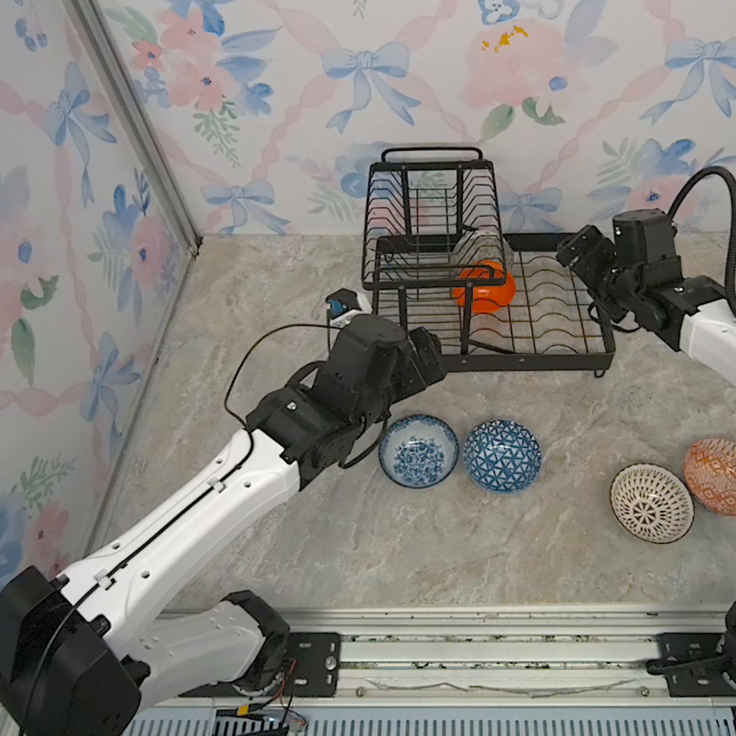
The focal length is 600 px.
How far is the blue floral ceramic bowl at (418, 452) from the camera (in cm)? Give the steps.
Physical size ~ 11.7 cm
Opposite edges: (391, 480), (446, 424)
Size in the image = sqrt((446 - 391)**2 + (480 - 424)**2) = 78 px
Distance from the camera = focal length * physical size / size in the image = 600 * 11.7 / 78 = 90.0 cm
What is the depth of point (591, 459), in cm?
93.4
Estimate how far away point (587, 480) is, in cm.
91.3
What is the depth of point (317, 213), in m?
1.209
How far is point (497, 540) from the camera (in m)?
0.858
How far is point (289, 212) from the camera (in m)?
1.211
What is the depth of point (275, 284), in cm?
114.9
